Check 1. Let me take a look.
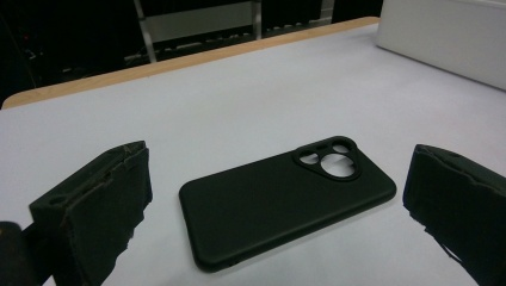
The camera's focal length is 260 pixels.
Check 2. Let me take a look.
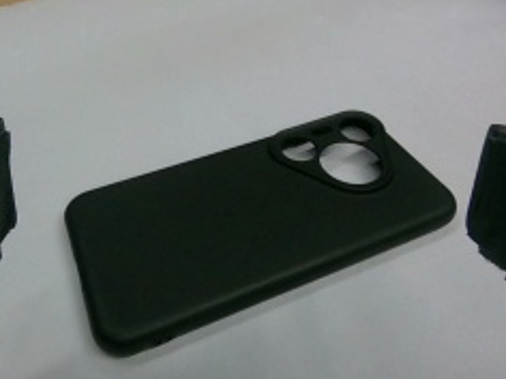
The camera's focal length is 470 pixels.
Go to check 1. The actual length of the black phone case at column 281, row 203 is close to 6.3 inches.
